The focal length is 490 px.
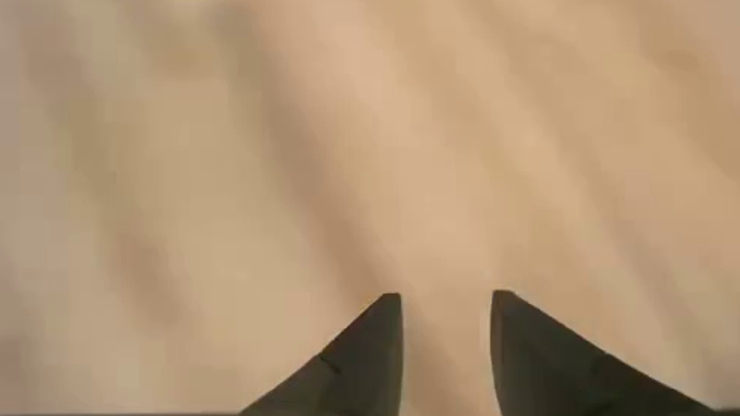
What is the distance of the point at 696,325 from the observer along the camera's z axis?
22.5cm

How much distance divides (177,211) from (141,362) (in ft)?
0.339

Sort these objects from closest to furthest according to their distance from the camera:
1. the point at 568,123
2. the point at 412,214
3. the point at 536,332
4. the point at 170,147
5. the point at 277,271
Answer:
the point at 536,332, the point at 568,123, the point at 412,214, the point at 277,271, the point at 170,147

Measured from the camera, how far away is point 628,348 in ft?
0.767

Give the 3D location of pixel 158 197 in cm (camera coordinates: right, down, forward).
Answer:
(-14.0, -0.7, 33.6)

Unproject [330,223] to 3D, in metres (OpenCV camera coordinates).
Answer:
(-0.023, 0.009, 0.293)

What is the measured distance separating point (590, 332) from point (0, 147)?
1.411ft

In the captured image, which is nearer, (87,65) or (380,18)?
(380,18)

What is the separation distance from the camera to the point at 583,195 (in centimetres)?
24.7

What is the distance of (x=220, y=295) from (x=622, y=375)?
282mm

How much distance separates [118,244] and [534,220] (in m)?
0.273

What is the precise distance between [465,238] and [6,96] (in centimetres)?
36.2

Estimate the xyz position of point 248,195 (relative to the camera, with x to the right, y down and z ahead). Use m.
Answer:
(-0.075, -0.007, 0.313)

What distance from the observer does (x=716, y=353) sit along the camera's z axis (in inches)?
8.69

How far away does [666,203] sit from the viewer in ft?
0.767

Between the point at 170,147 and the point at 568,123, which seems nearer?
the point at 568,123

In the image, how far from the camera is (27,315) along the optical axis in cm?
36.6

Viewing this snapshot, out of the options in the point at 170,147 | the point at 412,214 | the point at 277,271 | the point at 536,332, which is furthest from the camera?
the point at 170,147

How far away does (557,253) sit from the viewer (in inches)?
9.80

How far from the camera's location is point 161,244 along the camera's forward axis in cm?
33.2

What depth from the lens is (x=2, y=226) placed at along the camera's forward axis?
381 millimetres

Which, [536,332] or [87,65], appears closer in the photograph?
[536,332]

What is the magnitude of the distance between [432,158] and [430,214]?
31 mm
